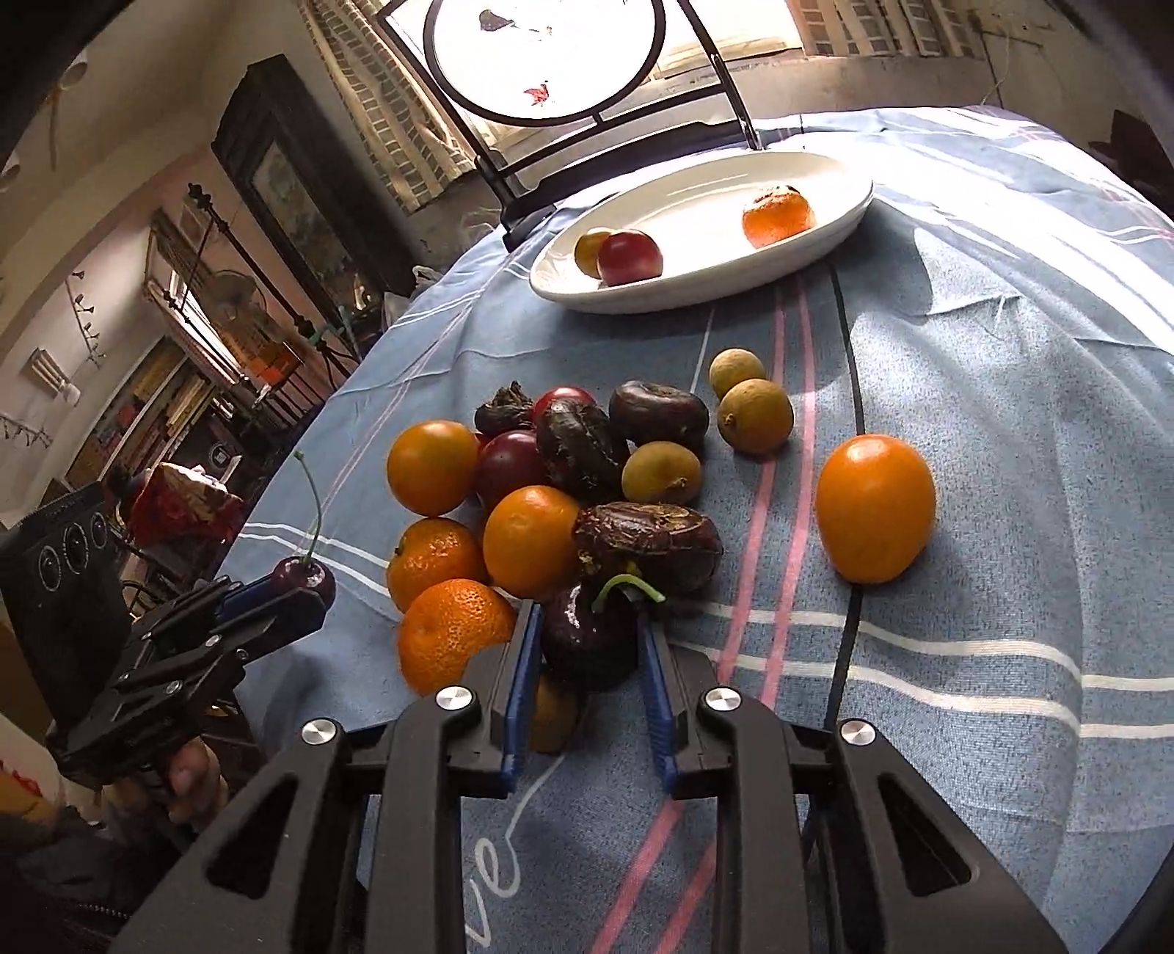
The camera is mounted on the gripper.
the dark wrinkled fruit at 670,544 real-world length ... 4.1 cm
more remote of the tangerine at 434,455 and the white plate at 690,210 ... the white plate
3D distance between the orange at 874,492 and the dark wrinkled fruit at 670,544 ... 5.3 cm
